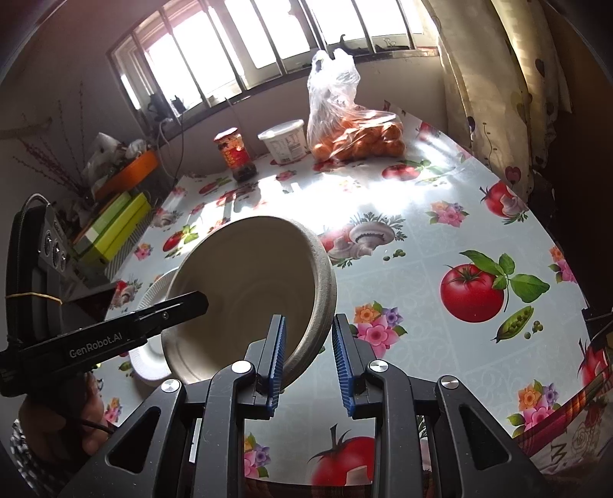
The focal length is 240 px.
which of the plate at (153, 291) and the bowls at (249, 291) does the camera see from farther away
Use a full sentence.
In terms of distance to the camera, between the plate at (153, 291) and the bowls at (249, 291) the larger belongs to the plate.

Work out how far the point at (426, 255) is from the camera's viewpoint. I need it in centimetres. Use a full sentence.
Along the camera's viewing axis, the point at (426, 255) is 23.4 centimetres out.

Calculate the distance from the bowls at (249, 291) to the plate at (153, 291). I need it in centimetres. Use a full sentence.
The bowls at (249, 291) and the plate at (153, 291) are 23.1 centimetres apart.

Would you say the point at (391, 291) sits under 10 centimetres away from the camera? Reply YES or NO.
NO.

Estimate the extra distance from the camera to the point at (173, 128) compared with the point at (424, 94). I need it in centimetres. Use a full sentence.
Along the depth axis, the point at (173, 128) lies beyond the point at (424, 94) by 13.5 centimetres.

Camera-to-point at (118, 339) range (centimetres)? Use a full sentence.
Along the camera's viewing axis, the point at (118, 339) is 8.6 centimetres out.

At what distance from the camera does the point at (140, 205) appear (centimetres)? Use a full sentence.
The camera's distance to the point at (140, 205) comes out to 64.9 centimetres.

